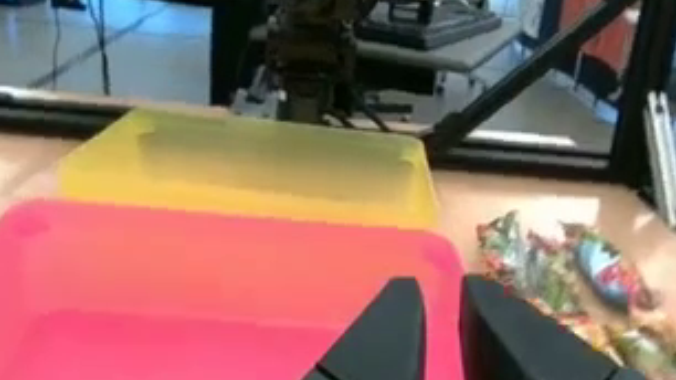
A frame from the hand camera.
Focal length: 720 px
I'd like the distance from the camera to the surface at x=60, y=102. In cm, please.
about 80.8 centimetres
Which one's further back, the surface at x=312, y=272 or the surface at x=608, y=294?
the surface at x=608, y=294
Need depth of the surface at x=120, y=213 from the camera. In cm, please.
about 42.2 centimetres
What depth does the camera see the surface at x=40, y=213 at, in cm?
about 41.5 centimetres
How far away does the surface at x=288, y=286 sit from the point where this was shot, in cm?
about 44.0 centimetres
